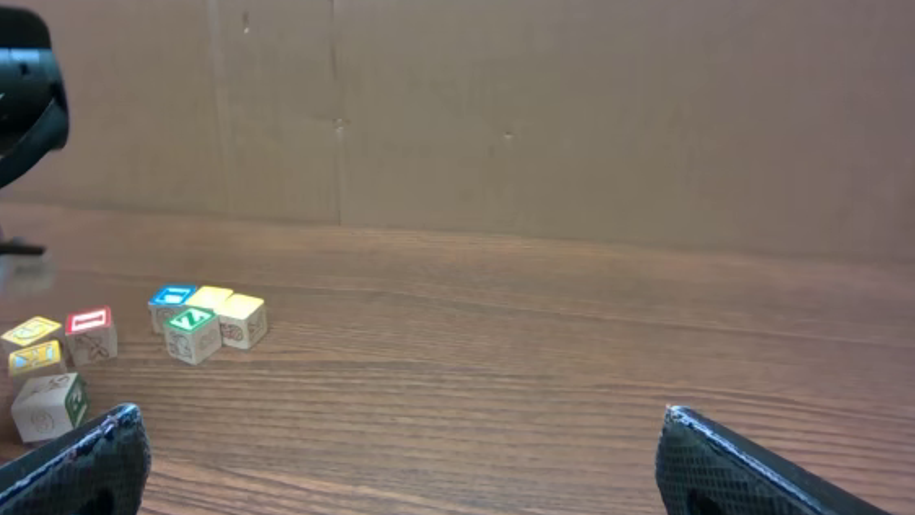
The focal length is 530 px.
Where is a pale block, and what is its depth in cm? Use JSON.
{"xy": [90, 325], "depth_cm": 39.9}
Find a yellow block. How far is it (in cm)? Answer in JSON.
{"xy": [39, 356], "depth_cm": 36.6}
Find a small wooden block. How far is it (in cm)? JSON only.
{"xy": [51, 404], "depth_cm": 32.5}
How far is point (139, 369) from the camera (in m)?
0.401
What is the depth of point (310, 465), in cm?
32.0
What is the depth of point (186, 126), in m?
0.633
